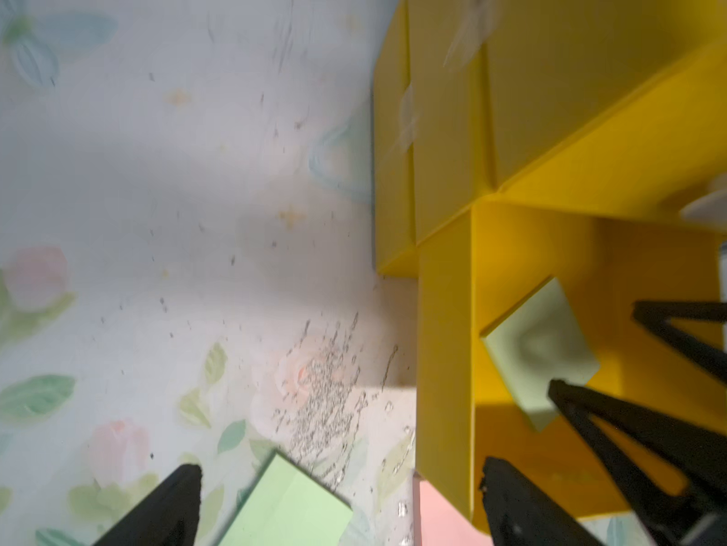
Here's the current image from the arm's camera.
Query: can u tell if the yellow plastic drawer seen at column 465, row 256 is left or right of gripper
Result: right
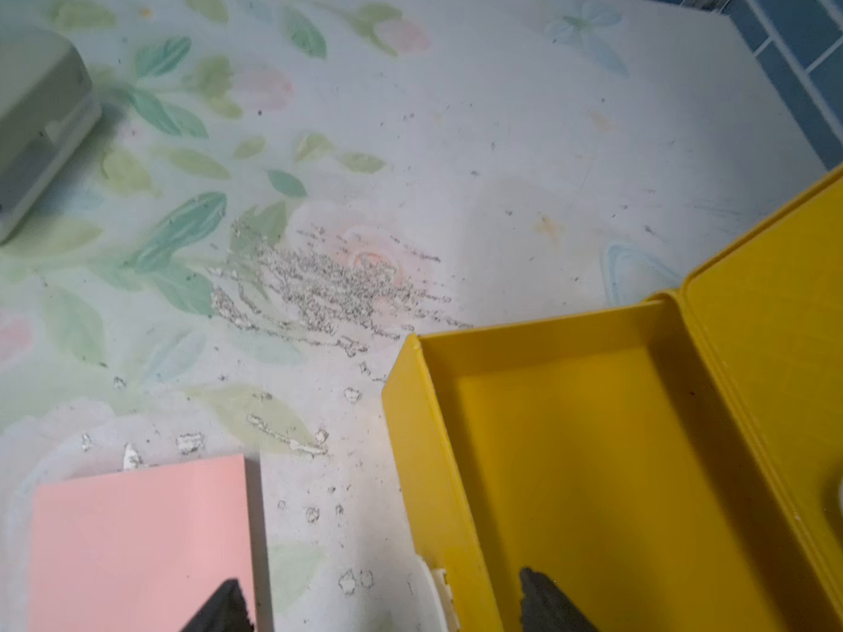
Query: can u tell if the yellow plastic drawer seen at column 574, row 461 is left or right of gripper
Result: right
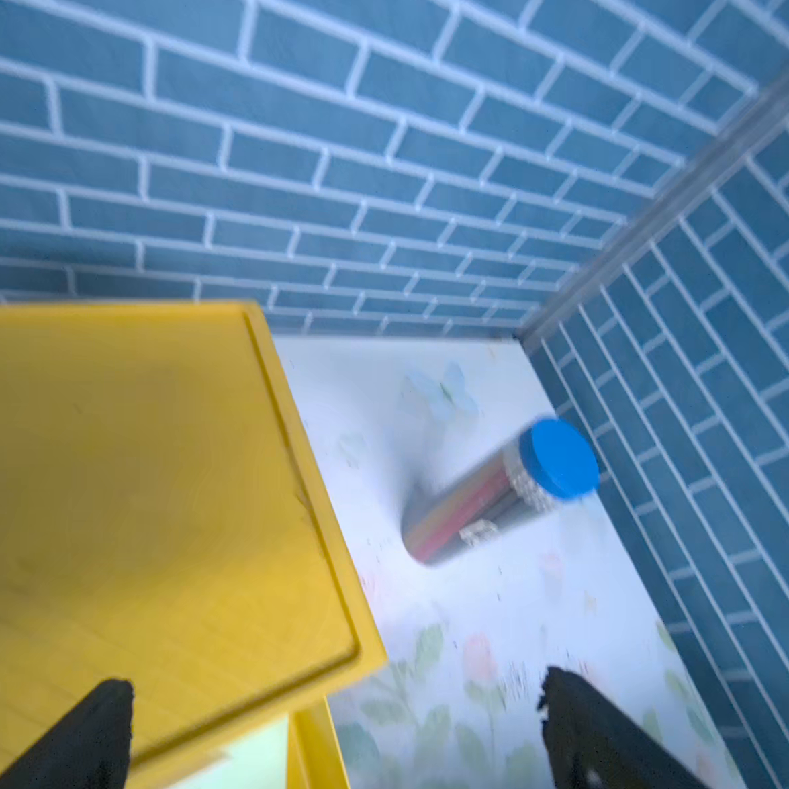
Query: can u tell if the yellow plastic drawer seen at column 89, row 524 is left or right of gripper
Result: left
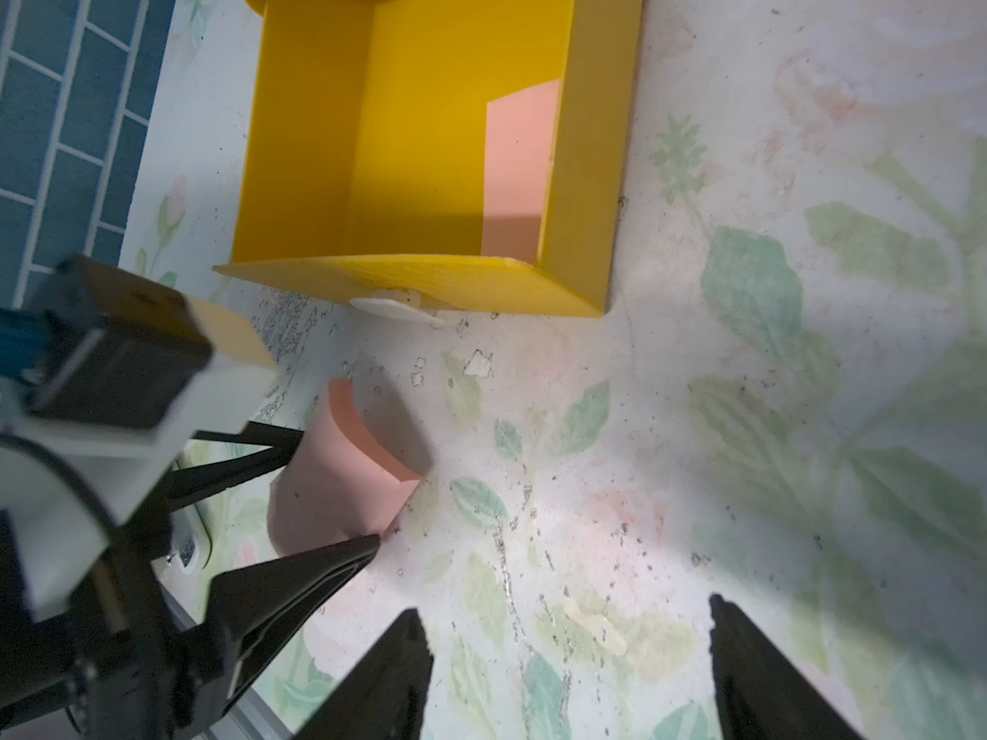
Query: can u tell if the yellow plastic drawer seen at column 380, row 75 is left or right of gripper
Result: left
